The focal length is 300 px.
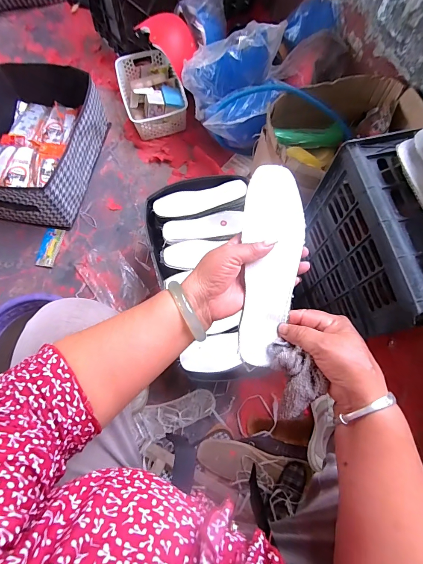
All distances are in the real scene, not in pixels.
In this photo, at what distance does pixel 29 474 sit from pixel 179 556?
0.123m

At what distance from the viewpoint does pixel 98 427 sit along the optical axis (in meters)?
0.297

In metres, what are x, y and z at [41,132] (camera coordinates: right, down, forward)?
(-0.544, -0.480, 0.961)

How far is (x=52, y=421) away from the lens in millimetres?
267

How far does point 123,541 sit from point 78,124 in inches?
36.10

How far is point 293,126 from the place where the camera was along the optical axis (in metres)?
0.807

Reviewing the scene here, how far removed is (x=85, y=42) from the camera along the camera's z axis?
46.23 inches

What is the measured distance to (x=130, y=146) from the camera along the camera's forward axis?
1023 millimetres

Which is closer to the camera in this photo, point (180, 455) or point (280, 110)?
point (180, 455)

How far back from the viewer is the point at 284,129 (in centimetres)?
80.8

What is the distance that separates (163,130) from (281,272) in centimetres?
87.0

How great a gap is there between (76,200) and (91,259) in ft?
0.609

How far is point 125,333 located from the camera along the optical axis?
0.987 feet

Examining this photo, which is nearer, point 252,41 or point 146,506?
point 146,506

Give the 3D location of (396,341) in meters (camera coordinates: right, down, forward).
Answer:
(0.506, 0.163, 0.819)

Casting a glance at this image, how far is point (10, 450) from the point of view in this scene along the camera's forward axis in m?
0.222

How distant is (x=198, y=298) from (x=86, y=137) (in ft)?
2.603

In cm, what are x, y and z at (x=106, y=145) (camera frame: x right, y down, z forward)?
(-35.4, -46.1, 101.4)

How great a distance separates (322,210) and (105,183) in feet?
2.307

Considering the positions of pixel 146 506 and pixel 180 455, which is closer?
pixel 146 506

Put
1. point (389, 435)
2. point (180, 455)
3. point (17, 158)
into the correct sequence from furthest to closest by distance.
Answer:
1. point (17, 158)
2. point (180, 455)
3. point (389, 435)

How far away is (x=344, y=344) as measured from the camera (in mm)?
302

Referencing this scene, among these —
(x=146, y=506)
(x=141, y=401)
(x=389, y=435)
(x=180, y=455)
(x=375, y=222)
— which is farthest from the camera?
(x=141, y=401)
